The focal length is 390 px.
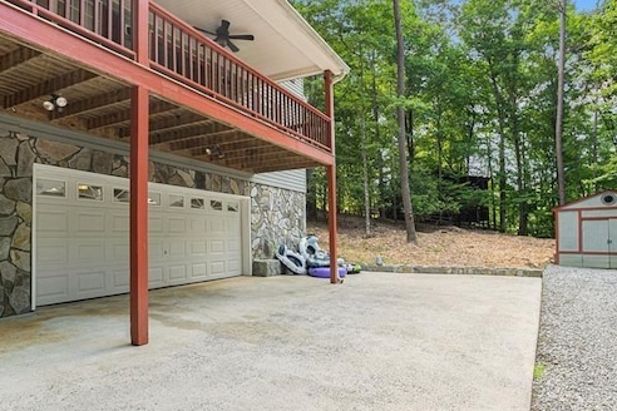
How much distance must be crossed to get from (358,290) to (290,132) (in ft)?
9.91

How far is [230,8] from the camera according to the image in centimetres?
635

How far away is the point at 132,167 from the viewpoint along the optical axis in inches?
147

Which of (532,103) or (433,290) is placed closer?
(433,290)

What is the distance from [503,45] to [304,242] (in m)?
15.0

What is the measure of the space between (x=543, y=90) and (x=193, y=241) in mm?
18277

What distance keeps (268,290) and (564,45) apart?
1582 centimetres

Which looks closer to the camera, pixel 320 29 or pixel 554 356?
pixel 554 356

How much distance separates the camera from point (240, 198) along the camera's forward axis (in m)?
9.03

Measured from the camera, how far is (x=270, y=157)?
765cm

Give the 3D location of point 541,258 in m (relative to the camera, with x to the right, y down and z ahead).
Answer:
(6.81, 1.56, 11.43)

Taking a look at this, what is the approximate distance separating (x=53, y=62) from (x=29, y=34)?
77 cm

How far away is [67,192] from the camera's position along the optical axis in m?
5.65

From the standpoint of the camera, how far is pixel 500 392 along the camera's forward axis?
265cm

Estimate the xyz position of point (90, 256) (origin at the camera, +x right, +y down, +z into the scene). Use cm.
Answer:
(-331, 77, 598)

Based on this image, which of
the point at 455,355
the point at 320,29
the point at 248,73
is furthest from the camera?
the point at 320,29

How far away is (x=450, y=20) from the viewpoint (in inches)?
752

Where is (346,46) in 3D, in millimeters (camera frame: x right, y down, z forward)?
(1420, -5904, 14523)

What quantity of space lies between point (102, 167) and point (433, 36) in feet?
56.4

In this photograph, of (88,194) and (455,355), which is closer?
(455,355)

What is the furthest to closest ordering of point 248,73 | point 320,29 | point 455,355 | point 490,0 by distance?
point 490,0
point 320,29
point 248,73
point 455,355

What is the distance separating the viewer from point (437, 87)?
59.2 ft

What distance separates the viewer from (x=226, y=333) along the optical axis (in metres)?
4.07
